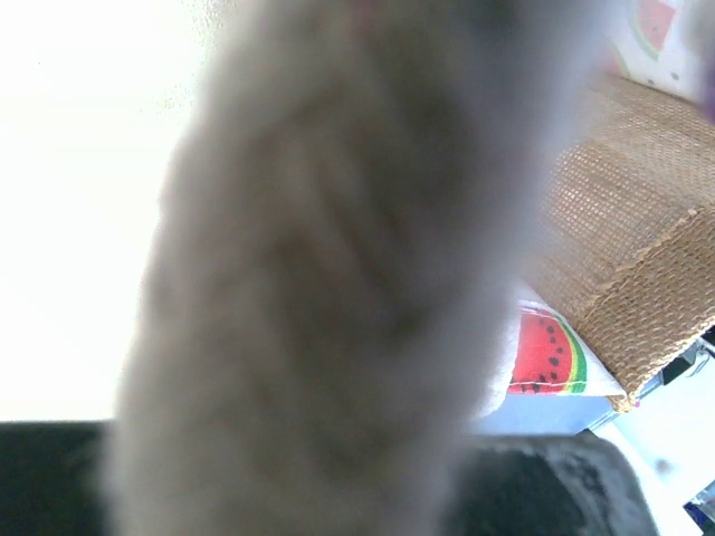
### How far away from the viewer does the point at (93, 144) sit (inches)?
6.3 inches, roughly.

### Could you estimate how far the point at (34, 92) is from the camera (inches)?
I'd say 5.6 inches.

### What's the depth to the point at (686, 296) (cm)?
Somewhere near 17.8 centimeters.

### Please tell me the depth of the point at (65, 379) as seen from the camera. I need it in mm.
Around 214 millimeters.

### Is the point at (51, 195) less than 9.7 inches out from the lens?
Yes

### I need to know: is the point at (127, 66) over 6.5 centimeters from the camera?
Yes

